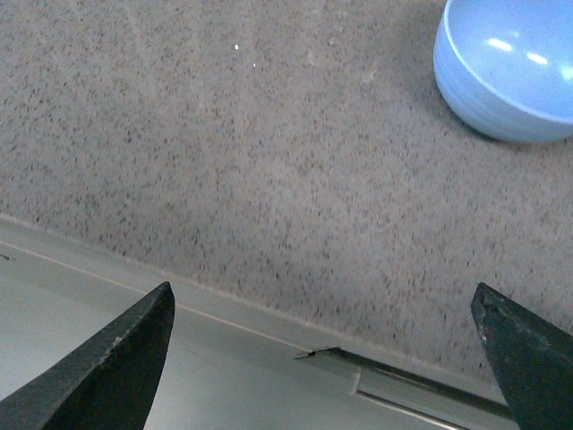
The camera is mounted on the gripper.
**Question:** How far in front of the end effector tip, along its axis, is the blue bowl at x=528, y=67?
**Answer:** 9.5 in ahead.

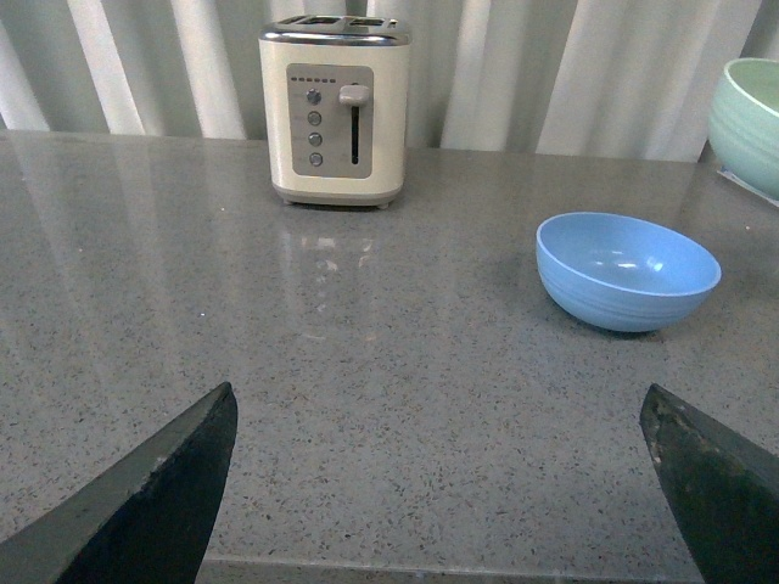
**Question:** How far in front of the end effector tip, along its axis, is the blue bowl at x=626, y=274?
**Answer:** 11.7 in ahead.

